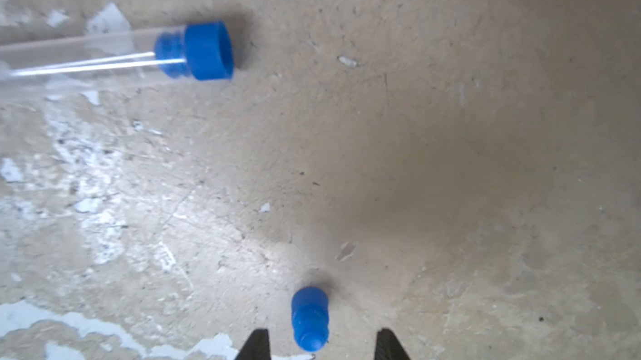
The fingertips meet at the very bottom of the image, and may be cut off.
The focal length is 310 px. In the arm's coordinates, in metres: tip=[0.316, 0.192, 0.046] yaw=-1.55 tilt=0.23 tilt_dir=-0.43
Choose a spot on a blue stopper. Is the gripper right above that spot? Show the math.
Blue stopper: pixel (309, 304)
Going straight down, the gripper lands at: (314, 278)
Offset right in the image ≈ -0.002 m
Offset up in the image ≈ -0.006 m
Image right, in the arm's axes = (cos(yaw), sin(yaw)) = (cos(-1.55), sin(-1.55)) = (0.021, -1.000)
Image up, in the arm's axes = (-sin(yaw), cos(yaw)) = (1.000, 0.021)
Move = offset right × image right + offset up × image up = -0.002 × (0.021, -1.000) + (-0.006) × (1.000, 0.021) = (-0.006, 0.002) m
Target = tip + move = (0.316, 0.192) + (-0.006, 0.002) = (0.310, 0.194) m
Distance to move = √((-0.006)² + 0.002²) = 0.006 m
Lined up (within 0.02 m)? 0.006 < 0.02, so yes
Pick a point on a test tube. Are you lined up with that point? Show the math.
Test tube: pixel (25, 70)
Going straight down, the gripper lands at: (314, 278)
Offset right in the image ≈ -0.095 m
Offset up in the image ≈ 0.078 m
Image right, in the arm's axes = (cos(yaw), sin(yaw)) = (cos(-1.55), sin(-1.55)) = (0.021, -1.000)
Image up, in the arm's axes = (-sin(yaw), cos(yaw)) = (1.000, 0.021)
Move = offset right × image right + offset up × image up = -0.095 × (0.021, -1.000) + 0.078 × (1.000, 0.021) = (0.076, 0.097) m
Target = tip + move = (0.316, 0.192) + (0.076, 0.097) = (0.392, 0.289) m
Distance to move = √(0.076² + 0.097²) = 0.123 m
Lined up (within 0.02 m)? 0.123 ≥ 0.02, so no
